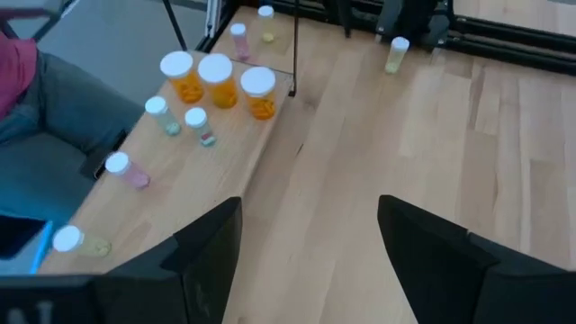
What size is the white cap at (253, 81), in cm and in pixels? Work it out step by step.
Physical span ~ 4.5 cm
Opposite edges: (240, 81), (274, 81)
Span in the image = 274 - 240 = 34 px
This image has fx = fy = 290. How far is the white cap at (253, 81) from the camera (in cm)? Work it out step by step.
Distance = focal length * physical span / span in the image = 290 * 4.5 / 34 = 38.4 cm
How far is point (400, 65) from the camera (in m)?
0.53
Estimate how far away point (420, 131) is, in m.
0.47
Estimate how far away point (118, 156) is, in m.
0.34
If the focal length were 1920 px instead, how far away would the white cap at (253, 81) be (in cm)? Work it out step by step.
Distance = focal length * physical span / span in the image = 1920 * 4.5 / 34 = 254.1 cm
